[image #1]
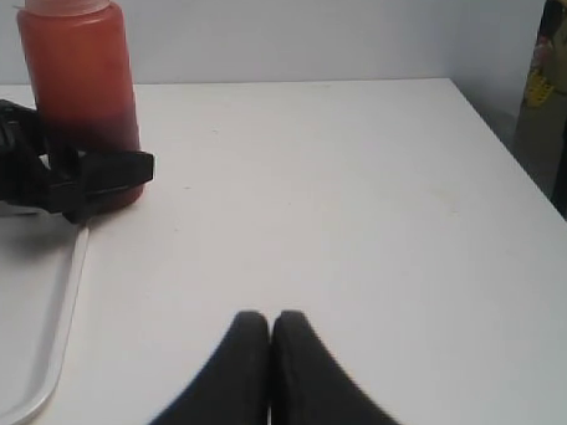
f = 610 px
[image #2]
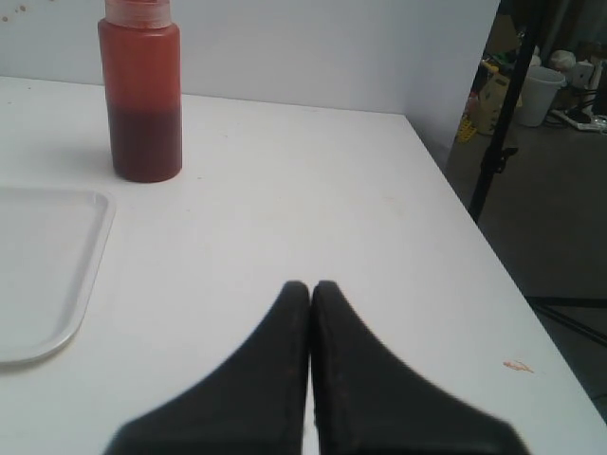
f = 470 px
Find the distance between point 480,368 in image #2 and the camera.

336 mm

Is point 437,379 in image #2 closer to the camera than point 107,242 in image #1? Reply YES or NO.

YES

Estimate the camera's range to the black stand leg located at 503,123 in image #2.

811 mm

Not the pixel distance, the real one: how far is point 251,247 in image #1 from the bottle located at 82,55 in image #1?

178 mm

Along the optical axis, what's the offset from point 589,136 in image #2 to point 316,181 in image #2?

-2555 mm

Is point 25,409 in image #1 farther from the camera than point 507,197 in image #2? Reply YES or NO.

NO

